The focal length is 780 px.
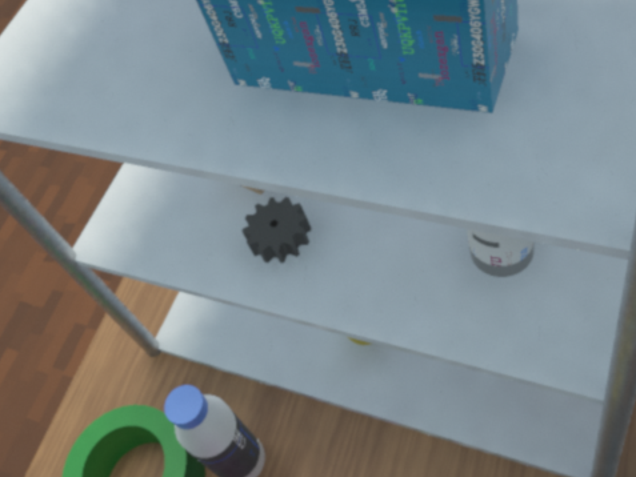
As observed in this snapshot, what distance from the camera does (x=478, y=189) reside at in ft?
1.185

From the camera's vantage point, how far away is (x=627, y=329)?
37.0 centimetres

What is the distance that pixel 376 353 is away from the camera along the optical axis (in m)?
0.706

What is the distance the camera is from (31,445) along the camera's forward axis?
1715mm

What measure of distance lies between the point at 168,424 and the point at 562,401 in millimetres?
330

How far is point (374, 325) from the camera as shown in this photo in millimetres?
529

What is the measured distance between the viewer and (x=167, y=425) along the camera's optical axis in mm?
670

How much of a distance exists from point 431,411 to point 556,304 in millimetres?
199

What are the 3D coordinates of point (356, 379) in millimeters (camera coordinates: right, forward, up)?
(34, 698, -125)

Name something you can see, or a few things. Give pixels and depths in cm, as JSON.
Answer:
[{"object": "bottle", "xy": [215, 435], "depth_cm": 59.6}]

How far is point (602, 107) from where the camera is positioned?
37.0cm

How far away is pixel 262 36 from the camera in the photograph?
39.1cm

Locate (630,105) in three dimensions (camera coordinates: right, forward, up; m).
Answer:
(0.146, 0.367, 0.062)

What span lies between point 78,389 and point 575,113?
0.574 meters
